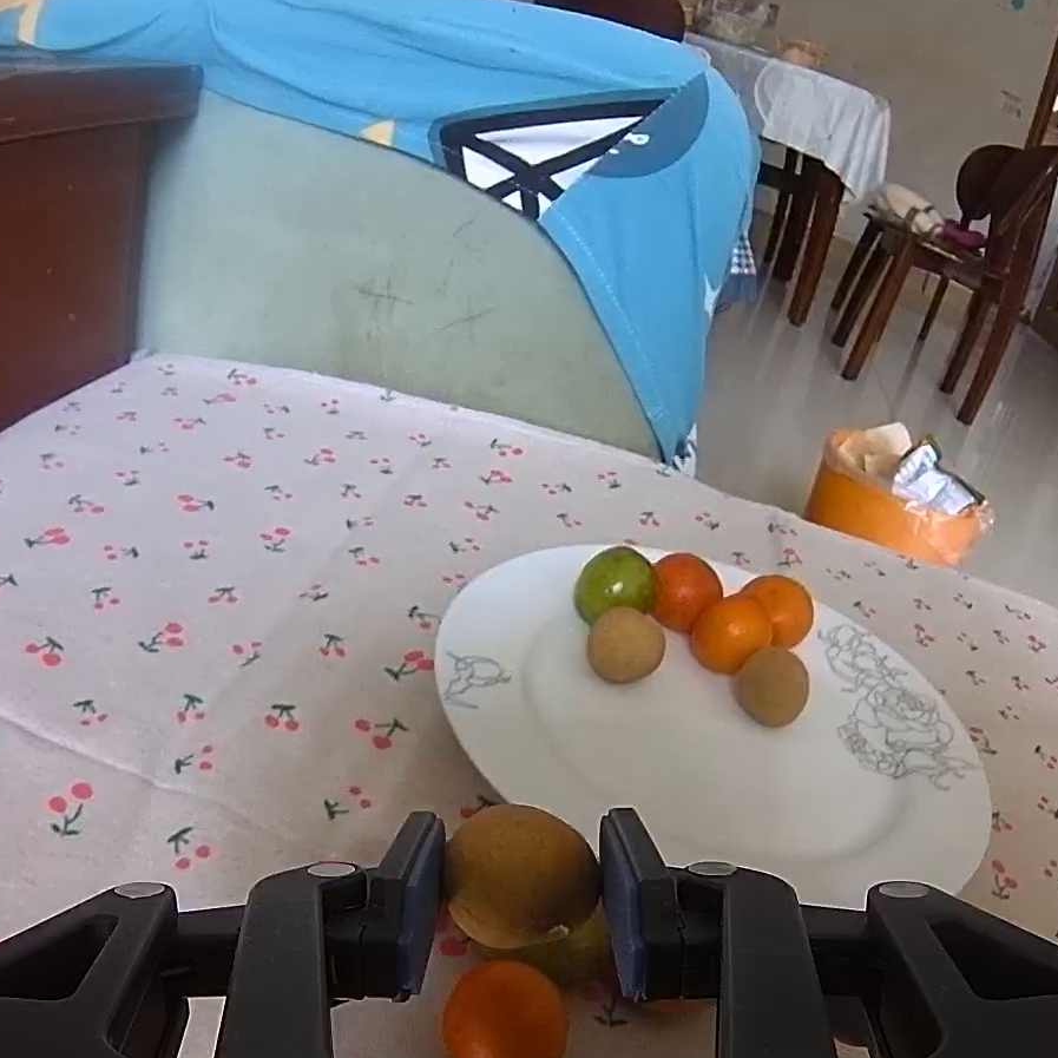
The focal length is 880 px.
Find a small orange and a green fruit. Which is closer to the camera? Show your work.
Small orange: pixel (505, 1014), depth ~ 18.1 cm
Green fruit: pixel (617, 578), depth ~ 32.6 cm
Depths: 18.1 < 32.6
Answer: small orange
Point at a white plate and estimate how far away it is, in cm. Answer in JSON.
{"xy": [866, 792], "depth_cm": 29.3}
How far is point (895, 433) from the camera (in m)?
0.95
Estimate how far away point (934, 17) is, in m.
3.37
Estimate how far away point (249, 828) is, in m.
0.23
